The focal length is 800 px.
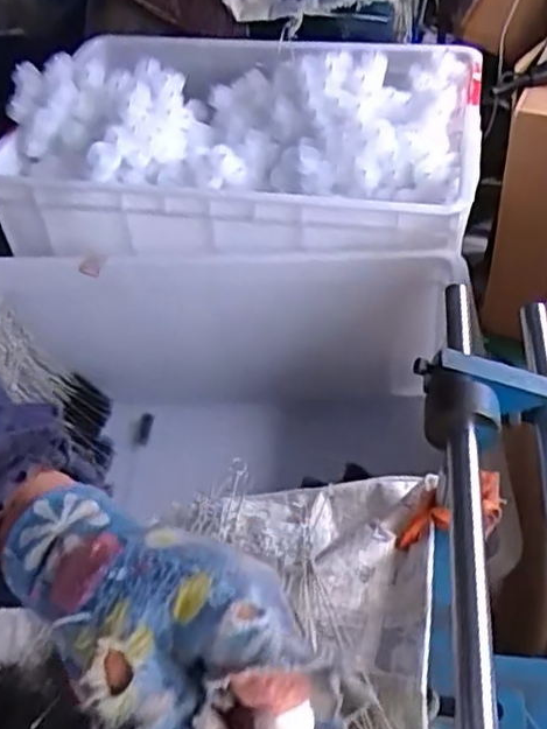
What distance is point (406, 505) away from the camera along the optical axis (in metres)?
0.498

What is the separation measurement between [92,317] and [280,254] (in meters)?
0.274

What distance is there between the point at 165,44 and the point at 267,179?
37.1cm

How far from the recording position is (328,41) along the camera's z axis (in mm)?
1171

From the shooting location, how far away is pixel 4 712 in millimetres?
361

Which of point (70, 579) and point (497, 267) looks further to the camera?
point (497, 267)

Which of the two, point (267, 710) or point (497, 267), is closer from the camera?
point (267, 710)

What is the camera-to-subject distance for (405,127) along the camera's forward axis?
976mm

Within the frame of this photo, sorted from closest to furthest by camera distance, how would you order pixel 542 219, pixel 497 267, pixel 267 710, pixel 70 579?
1. pixel 267 710
2. pixel 70 579
3. pixel 542 219
4. pixel 497 267

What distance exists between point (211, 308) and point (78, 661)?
0.756 meters

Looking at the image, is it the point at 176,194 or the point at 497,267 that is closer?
the point at 176,194

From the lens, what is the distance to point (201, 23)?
4.348ft

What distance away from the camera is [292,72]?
1055 millimetres

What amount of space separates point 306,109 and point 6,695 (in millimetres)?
843

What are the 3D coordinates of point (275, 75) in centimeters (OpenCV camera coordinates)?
(0.3, -39.5, 106.9)

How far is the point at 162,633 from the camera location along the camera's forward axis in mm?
263

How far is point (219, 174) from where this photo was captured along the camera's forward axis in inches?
39.69

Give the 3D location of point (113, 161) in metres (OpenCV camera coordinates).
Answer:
(-0.199, -0.253, 0.986)

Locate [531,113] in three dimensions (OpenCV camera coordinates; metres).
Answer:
(0.389, -0.378, 1.176)

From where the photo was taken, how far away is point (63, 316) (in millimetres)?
1039

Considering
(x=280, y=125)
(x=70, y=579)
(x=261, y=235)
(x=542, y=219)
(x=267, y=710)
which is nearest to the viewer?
(x=267, y=710)

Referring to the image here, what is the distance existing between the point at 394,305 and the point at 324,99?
0.987ft

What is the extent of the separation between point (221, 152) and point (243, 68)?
0.699 ft
